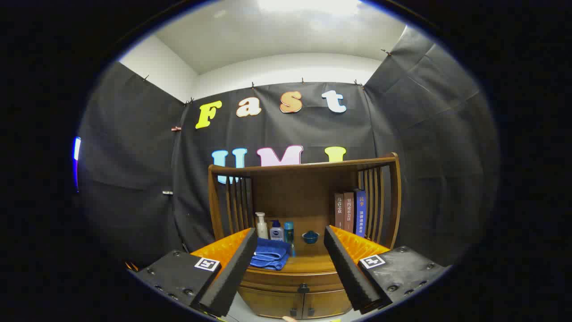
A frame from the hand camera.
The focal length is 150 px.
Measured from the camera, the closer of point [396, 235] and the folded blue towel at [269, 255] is point [396, 235].
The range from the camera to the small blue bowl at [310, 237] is five hundred fifty-one millimetres.
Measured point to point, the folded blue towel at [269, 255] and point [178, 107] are one thousand seven hundred nineteen millimetres apart.
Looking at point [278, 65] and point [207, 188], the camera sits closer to point [207, 188].
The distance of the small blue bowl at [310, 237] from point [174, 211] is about one thousand one hundred sixty-three millimetres.
